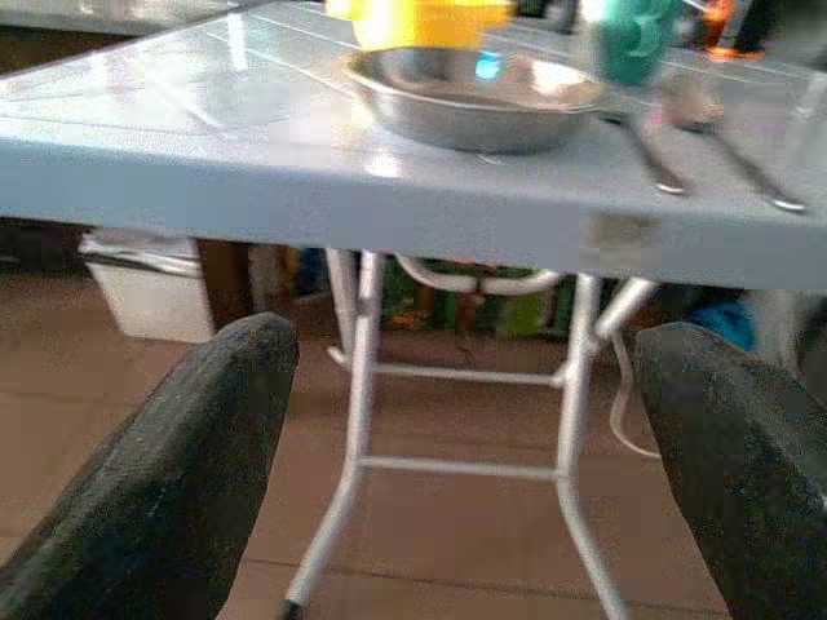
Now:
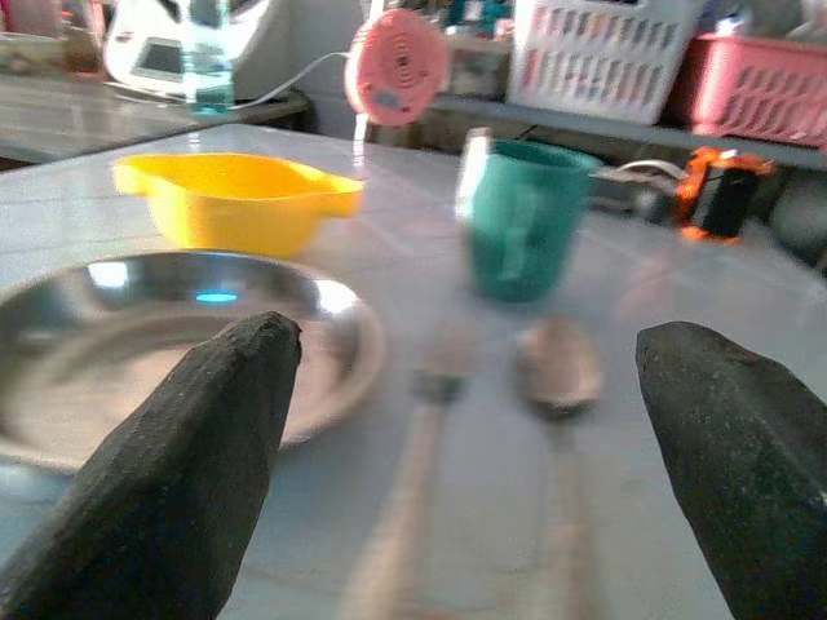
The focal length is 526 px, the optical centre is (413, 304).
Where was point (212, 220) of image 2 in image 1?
[427, 23]
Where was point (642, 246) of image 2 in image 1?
[686, 60]
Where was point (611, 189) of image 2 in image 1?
hidden
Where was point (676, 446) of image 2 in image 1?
on the gripper
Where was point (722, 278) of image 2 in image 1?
[757, 76]
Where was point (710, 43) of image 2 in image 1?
out of view
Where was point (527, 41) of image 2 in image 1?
out of view
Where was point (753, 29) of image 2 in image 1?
out of view
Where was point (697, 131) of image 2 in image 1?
out of view
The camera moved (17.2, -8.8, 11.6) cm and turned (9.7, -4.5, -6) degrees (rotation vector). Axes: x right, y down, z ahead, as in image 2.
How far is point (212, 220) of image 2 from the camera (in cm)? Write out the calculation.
In image 1: (427, 23)
Lens distortion: small
Corrected for the turn = (427, 23) rotated by (-9.7, 4.5, 6) degrees = (489, 132)
Parallax in x = 489 - 212 = 277 px
Pixels from centre = 489 - 413 = 76 px
Depth = (focal length · move right - pixels from centre · move ahead) / parallax = (526 · 17.2 - 76 · 11.6) / 277 = (9047.2 - 881.6) / 277 = 8165.6 / 277 = 29.5 cm
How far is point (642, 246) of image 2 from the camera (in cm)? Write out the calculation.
In image 1: (686, 60)
Lens distortion: small
Corrected for the turn = (686, 60) rotated by (-9.7, 4.5, 6) degrees = (742, 184)
Parallax in x = 742 - 642 = 100 px
Pixels from centre = 742 - 413 = 329 px
Depth = (focal length · move right - pixels from centre · move ahead) / parallax = (526 · 17.2 - 329 · 11.6) / 100 = (9047.2 - 3816.4) / 100 = 5230.8 / 100 = 52.3 cm
